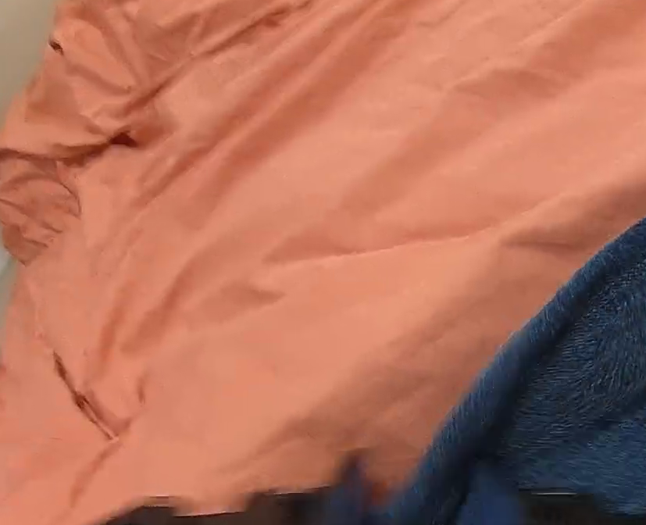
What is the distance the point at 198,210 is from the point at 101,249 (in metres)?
0.154

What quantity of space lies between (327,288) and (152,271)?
18.8 centimetres

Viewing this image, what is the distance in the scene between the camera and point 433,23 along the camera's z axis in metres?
0.315

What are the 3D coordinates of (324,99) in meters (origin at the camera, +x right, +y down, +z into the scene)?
(-0.001, -0.098, 0.344)

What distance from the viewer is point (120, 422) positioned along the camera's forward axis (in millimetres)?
280

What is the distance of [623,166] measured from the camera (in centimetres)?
16.1

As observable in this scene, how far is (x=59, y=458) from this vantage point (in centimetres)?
30.5

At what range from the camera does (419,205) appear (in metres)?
0.212

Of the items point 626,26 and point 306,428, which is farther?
point 626,26

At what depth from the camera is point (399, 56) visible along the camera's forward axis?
12.38 inches

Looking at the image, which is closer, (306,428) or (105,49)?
(306,428)

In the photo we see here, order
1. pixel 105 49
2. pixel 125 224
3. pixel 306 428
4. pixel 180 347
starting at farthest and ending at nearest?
1. pixel 105 49
2. pixel 125 224
3. pixel 180 347
4. pixel 306 428

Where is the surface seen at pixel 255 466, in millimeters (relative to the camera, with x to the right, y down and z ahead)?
(-23, 64, 178)

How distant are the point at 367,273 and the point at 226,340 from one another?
7.0cm

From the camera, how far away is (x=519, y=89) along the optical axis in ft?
0.734

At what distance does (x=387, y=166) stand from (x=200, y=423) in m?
0.130

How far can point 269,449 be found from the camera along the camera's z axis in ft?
0.581

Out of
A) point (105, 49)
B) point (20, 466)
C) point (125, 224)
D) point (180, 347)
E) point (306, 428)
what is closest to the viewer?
point (306, 428)

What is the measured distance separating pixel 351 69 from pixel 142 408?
0.748 ft

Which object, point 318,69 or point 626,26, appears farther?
point 318,69

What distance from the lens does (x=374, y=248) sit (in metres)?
0.217

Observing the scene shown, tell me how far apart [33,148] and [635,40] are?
2.315ft

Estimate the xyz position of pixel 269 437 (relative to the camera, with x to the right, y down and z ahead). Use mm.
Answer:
(-18, 55, 179)
